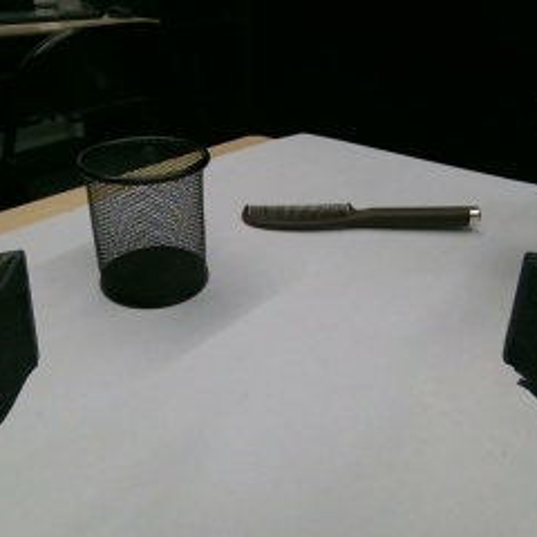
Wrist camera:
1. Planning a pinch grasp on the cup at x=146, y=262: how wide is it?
7.4 centimetres
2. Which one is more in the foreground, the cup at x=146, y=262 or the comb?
the cup
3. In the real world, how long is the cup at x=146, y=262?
12.8 centimetres
